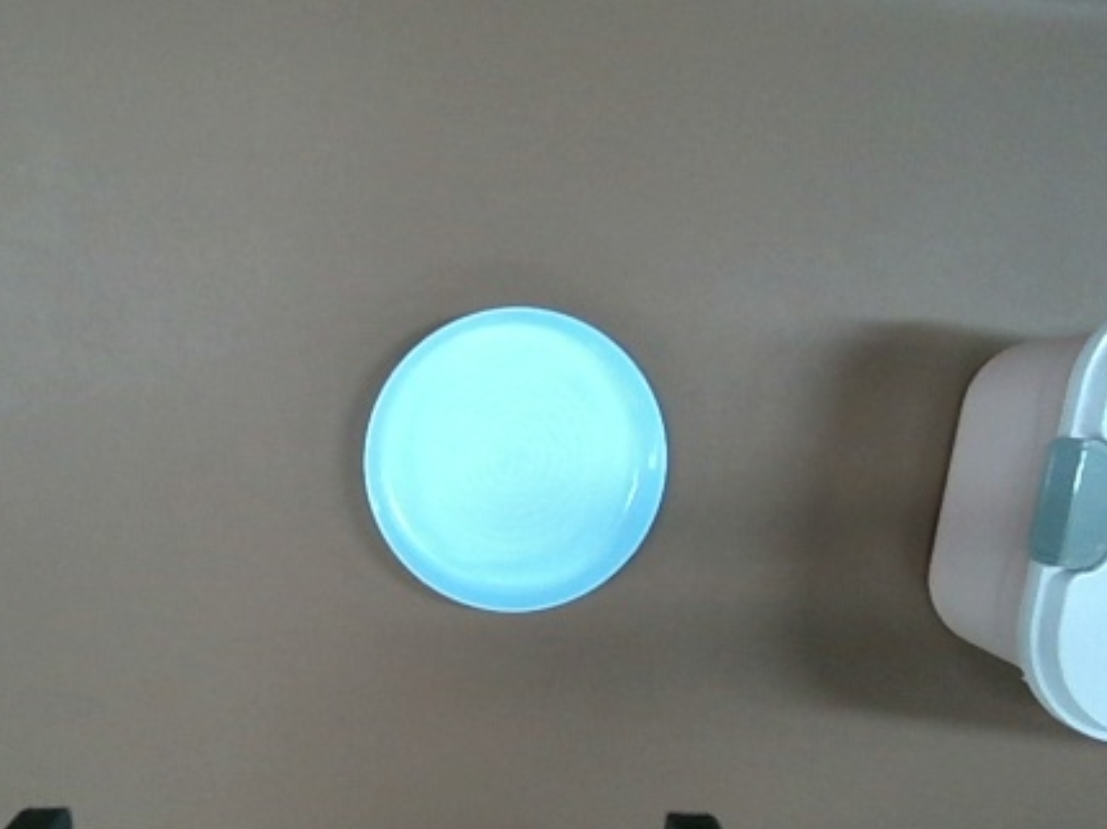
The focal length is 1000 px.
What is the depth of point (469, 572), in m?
0.624
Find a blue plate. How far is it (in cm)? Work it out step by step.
Position in the image: (516, 441)
Opposite edges: (408, 567), (622, 352)
Span in the image = √((622 − 408)² + (567 − 352)²) = 303 px
Physical span ≈ 18.6 cm
Distance from the camera = focal length × physical span / span in the image = 1000 × 18.6 / 303 = 61.4 cm
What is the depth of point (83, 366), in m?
0.602
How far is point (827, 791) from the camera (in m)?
0.666
